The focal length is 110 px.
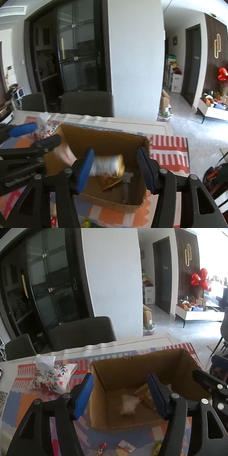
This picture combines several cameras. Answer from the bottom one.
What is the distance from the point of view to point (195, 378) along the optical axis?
0.331ft

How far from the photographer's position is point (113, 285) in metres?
1.052

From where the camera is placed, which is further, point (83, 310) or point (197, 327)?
point (197, 327)

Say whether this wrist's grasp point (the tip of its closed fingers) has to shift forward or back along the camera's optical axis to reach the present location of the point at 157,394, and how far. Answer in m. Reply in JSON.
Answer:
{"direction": "back", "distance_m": 0.048}

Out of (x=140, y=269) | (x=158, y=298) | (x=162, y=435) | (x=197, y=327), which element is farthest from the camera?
(x=158, y=298)

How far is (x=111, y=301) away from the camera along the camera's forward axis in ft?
3.796

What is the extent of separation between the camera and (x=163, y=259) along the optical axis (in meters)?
1.976

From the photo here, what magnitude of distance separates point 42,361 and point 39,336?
2063mm

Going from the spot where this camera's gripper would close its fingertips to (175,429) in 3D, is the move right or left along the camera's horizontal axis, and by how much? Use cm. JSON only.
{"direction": "right", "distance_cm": 2.7}

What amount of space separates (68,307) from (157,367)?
1.301 m

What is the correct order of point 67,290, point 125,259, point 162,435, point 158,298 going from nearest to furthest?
1. point 162,435
2. point 125,259
3. point 67,290
4. point 158,298

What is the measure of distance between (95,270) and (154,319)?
1796mm

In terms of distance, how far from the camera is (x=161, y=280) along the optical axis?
2515 millimetres

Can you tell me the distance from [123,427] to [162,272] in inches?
129.84

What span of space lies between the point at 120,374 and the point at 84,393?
0.182m

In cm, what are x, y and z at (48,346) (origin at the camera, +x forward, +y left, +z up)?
(190.6, 133.6, -7.8)

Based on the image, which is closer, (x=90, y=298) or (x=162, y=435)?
(x=162, y=435)

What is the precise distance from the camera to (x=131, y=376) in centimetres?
27.1

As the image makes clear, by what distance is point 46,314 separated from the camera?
1.236 m

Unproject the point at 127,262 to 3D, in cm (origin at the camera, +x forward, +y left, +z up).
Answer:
(91.3, -12.2, 84.3)

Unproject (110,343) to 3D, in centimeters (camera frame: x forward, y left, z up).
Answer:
(54.0, 1.5, -0.7)

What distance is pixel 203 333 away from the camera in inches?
65.48

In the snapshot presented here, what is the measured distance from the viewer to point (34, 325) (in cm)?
189.4

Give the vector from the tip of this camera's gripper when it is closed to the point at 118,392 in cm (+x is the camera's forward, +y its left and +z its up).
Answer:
(17.3, -0.7, -11.1)

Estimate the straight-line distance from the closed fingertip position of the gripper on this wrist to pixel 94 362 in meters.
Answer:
0.115

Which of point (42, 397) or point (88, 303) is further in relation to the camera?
point (88, 303)

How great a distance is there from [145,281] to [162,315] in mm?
1419
